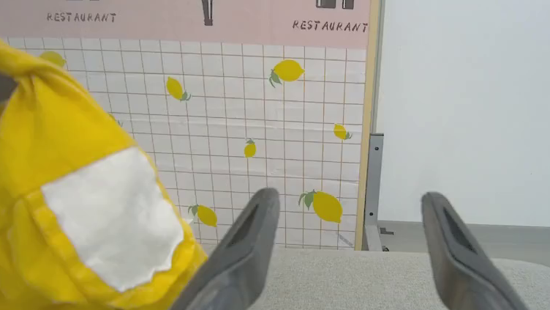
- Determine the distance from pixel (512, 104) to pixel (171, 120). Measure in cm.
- 92.1cm or so.
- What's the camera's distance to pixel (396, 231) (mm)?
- Maybe 1103mm.
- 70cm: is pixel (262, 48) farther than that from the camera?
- yes
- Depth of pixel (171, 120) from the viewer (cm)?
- Roughly 97.4cm from the viewpoint.
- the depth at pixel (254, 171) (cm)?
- 96.9cm, roughly.
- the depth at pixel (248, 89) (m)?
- 0.911m.
